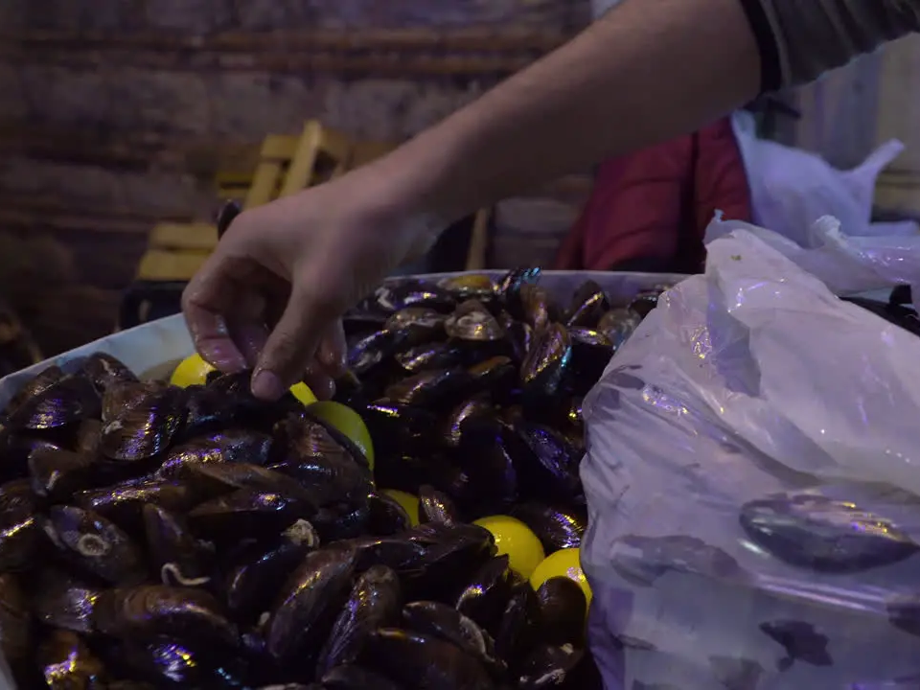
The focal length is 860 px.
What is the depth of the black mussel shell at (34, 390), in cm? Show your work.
Edge pixels: (5, 411), (62, 370)
Actual size ≈ 7.9 cm
Apparent size = sqrt((62 - 5)^2 + (411 - 370)^2) = 70 px
Distance = focal length * actual size / apparent size = 860 * 7.9 / 70 = 97.1 cm
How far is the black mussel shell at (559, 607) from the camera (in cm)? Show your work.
Edge pixels: (561, 576), (561, 644)
Actual size ≈ 5.9 cm
Apparent size = 644 - 576 = 68 px
Distance = focal length * actual size / apparent size = 860 * 5.9 / 68 = 74.6 cm
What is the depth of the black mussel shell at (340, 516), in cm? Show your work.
Edge pixels: (310, 521), (370, 511)
Actual size ≈ 5.4 cm
Apparent size = sqrt((370 - 310)^2 + (521 - 511)^2) = 61 px
Distance = focal length * actual size / apparent size = 860 * 5.4 / 61 = 76.1 cm
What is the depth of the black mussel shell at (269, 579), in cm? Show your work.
Edge pixels: (286, 540), (229, 613)
Actual size ≈ 7.3 cm
Apparent size = sqrt((286 - 229)^2 + (613 - 540)^2) = 93 px
Distance = focal length * actual size / apparent size = 860 * 7.3 / 93 = 67.5 cm
